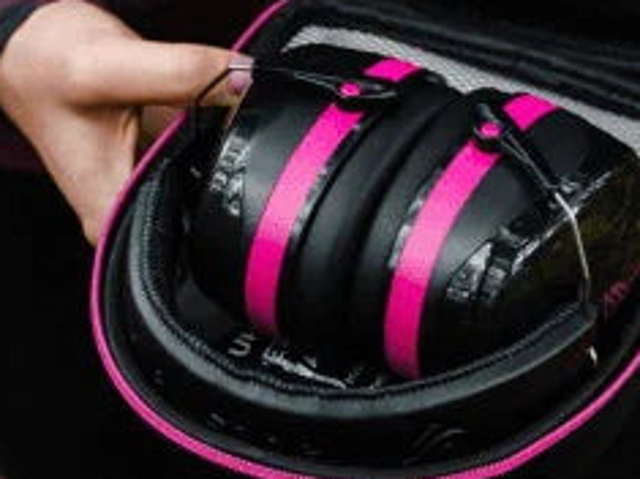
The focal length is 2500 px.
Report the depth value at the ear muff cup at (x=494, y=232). The depth is 70.2 cm.
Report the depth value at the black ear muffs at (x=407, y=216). The depth is 70.9 cm.
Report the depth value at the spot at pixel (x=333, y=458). The depth is 70.2 cm.
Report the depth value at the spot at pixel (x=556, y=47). The depth is 87.1 cm.
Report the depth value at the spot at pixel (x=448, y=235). The depth is 70.3 cm.
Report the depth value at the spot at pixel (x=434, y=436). The depth is 69.9 cm.
